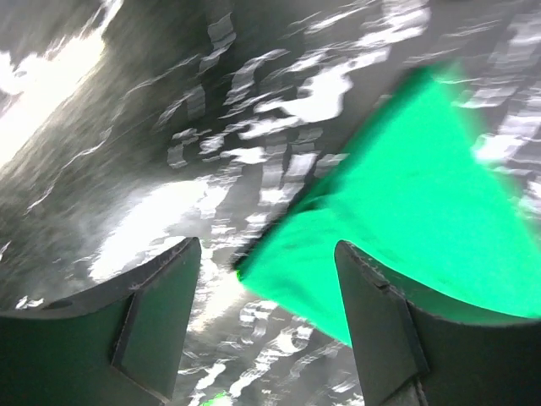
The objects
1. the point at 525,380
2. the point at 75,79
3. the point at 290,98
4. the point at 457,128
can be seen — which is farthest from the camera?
the point at 457,128

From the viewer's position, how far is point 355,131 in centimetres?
24.8

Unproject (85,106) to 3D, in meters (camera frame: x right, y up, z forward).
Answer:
(-0.104, 0.056, 0.183)

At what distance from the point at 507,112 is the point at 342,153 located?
17.4cm

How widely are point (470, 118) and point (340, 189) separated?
137 mm

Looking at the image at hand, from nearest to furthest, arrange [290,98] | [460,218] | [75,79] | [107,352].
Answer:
[107,352]
[75,79]
[290,98]
[460,218]

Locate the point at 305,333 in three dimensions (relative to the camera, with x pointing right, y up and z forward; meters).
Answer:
(0.031, -0.119, 0.306)

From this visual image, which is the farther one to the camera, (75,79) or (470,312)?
(75,79)

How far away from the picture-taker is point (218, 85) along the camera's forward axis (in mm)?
203

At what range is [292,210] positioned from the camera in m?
0.252

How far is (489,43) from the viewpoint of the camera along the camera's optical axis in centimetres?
26.3

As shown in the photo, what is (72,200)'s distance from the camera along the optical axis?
0.197m

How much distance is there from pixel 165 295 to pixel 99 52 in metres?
0.146

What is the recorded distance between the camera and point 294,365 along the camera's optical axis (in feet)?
1.036

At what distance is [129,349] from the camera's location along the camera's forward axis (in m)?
0.078

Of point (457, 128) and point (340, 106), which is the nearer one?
point (340, 106)

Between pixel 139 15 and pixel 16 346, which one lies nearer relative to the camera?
pixel 16 346

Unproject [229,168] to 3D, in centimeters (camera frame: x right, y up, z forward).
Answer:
(-2.9, 2.5, 22.4)

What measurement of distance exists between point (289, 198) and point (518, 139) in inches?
9.49

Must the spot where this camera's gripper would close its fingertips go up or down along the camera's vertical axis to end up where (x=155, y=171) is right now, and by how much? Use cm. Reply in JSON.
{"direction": "up", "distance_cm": 4.1}

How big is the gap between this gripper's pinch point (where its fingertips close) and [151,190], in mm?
102

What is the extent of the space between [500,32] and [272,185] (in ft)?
0.734

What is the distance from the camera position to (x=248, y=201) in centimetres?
23.8

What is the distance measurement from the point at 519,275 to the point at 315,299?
270mm

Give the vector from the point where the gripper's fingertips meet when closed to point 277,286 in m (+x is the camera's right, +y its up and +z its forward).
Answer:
(0.007, -0.046, 0.119)

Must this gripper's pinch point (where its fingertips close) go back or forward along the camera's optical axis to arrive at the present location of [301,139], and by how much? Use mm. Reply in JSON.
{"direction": "forward", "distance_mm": 86}

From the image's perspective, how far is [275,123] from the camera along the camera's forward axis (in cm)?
22.5
